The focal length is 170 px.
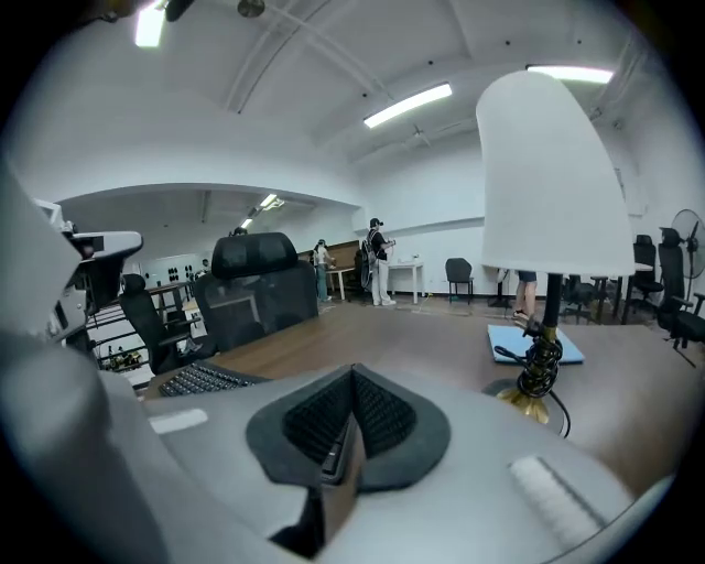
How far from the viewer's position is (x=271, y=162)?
2092mm

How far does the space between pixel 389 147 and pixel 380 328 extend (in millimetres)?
3756

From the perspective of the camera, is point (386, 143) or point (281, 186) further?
point (386, 143)

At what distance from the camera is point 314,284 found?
31.33 inches

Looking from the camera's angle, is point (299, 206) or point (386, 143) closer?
point (386, 143)

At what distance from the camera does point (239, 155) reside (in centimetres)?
171.4

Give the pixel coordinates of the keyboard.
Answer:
(203, 379)

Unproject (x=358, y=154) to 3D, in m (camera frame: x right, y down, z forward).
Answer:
(0.126, -2.863, 3.226)

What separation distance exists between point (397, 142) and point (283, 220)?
5166mm

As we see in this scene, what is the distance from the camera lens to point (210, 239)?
15.698ft

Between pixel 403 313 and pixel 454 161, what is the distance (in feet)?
11.432

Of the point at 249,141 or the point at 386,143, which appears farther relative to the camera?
the point at 386,143

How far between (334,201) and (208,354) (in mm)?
3210

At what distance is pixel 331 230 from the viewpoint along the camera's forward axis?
4.883 metres

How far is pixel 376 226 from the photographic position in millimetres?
3008

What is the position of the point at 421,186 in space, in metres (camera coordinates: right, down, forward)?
(1.402, -1.945, 3.005)

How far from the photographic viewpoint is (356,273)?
4.428m

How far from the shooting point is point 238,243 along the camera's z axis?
23.34 inches
